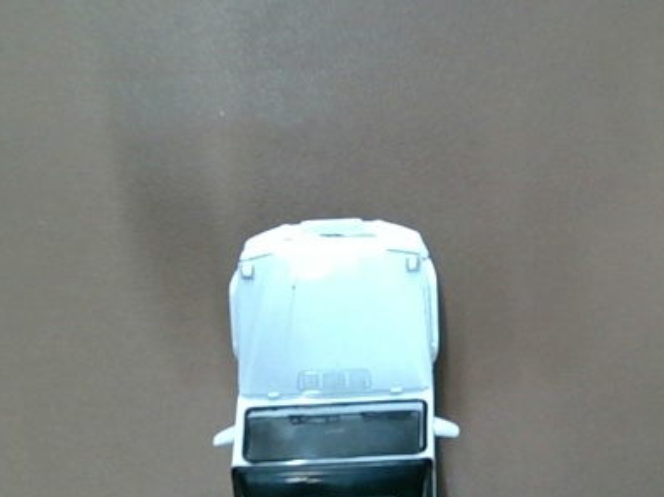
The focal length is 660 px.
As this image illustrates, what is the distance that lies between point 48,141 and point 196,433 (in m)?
0.09

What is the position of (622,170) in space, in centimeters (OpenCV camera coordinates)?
(8.0, -2.2, 17.7)

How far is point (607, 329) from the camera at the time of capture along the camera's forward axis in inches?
7.06

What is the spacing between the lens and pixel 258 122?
18.3 cm

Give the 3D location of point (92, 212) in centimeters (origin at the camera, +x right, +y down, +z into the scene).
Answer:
(-6.5, -0.9, 18.6)

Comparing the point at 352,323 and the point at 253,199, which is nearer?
the point at 352,323

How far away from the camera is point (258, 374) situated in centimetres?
15.2

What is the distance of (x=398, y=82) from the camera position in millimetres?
180

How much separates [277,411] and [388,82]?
9.2 cm

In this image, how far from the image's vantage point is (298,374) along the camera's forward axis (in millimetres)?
151

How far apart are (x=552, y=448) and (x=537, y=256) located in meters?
0.06

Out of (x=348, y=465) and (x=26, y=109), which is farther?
(x=26, y=109)

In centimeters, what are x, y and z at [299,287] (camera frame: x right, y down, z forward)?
(-0.7, 0.9, 15.3)

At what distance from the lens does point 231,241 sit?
18.4 cm

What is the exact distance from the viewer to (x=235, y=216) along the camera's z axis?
184 millimetres

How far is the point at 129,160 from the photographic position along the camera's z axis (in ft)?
0.61

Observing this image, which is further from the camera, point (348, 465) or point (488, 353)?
point (488, 353)

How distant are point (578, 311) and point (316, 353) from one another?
0.257 ft

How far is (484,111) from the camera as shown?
0.18m

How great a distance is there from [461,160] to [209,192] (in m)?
0.07

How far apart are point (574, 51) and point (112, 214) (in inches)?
5.25
